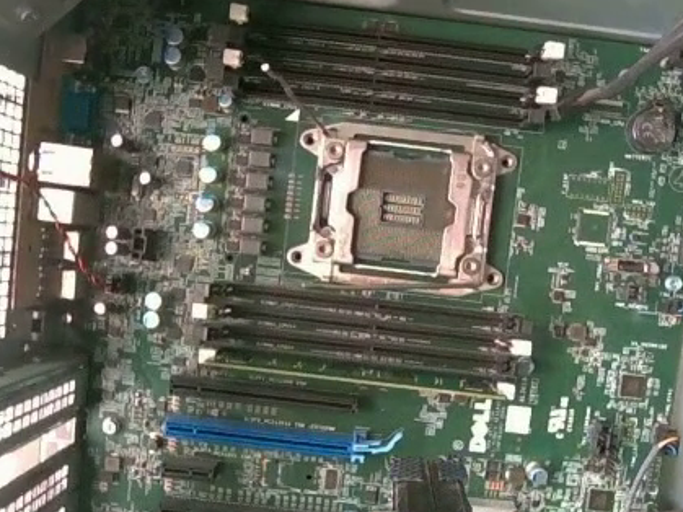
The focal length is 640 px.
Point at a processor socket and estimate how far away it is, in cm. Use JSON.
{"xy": [405, 194], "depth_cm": 30.5}
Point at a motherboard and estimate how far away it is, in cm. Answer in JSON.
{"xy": [375, 260], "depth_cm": 30.7}
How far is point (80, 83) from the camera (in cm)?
30.0
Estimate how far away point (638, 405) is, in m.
0.313
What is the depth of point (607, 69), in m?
0.305
